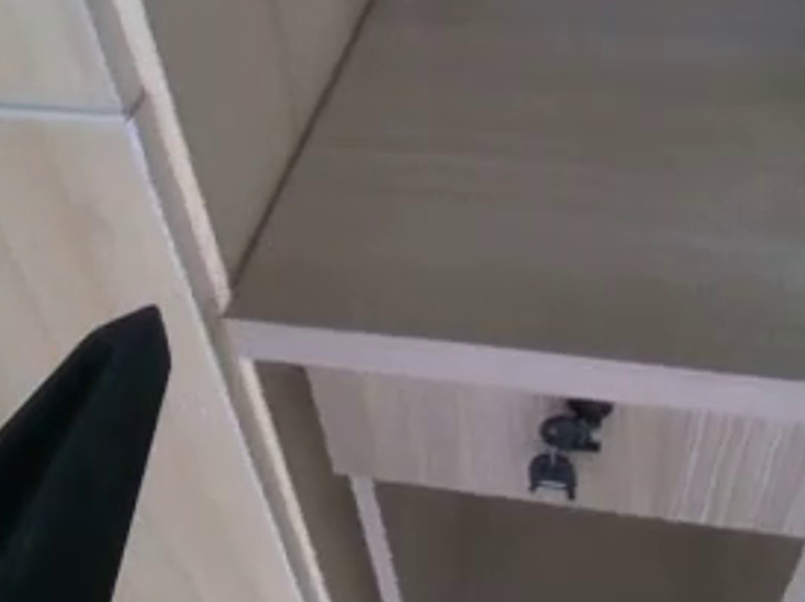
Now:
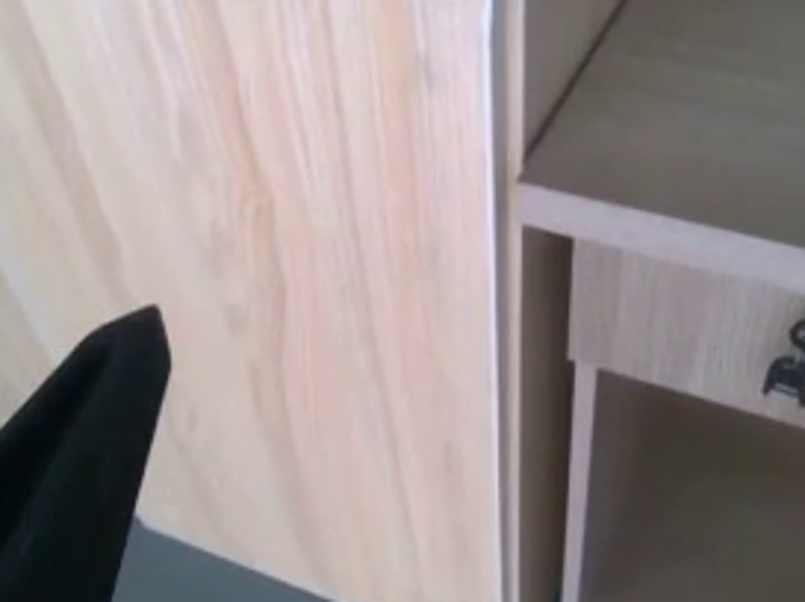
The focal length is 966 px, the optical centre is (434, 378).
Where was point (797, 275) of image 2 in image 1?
[532, 378]
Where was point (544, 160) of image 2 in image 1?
[253, 286]
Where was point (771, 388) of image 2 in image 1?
[536, 483]
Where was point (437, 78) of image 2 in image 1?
[107, 223]
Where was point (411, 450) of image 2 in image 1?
[202, 579]
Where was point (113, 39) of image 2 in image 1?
out of view
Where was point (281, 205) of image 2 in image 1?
out of view
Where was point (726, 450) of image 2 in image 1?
hidden
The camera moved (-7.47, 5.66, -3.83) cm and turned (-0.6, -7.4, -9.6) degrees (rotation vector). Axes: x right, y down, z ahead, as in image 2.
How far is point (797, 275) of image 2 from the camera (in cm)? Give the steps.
Match in image 1: (532, 378)
Lens distortion: small
Corrected for the turn = (532, 378) rotated by (0.6, 7.4, 9.6) degrees = (659, 395)
Parallax in x = 659 - 797 = -138 px
Pixels from centre = 659 - 434 = 225 px
Depth = (focal length * move right - pixels from centre * move ahead) / parallax = (966 * (-7.47) - 225 * (-3.83)) / (-138) = (-7216.02 - (-861.75)) / (-138) = -6354.27 / (-138) = 46.0 cm
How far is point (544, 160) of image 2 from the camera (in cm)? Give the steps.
Match in image 1: (253, 286)
Lens distortion: small
Corrected for the turn = (253, 286) rotated by (0.6, 7.4, 9.6) degrees = (397, 259)
Parallax in x = 397 - 544 = -147 px
Pixels from centre = 397 - 434 = -37 px
Depth = (focal length * move right - pixels from centre * move ahead) / parallax = (966 * (-7.47) - (-37) * (-3.83)) / (-147) = (-7216.02 - 141.71) / (-147) = -7357.73 / (-147) = 50.1 cm
